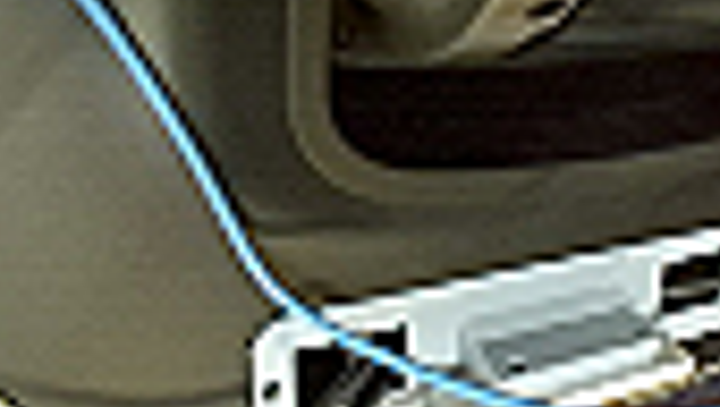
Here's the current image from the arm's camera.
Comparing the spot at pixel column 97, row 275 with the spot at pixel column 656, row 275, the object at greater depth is the spot at pixel column 656, row 275.
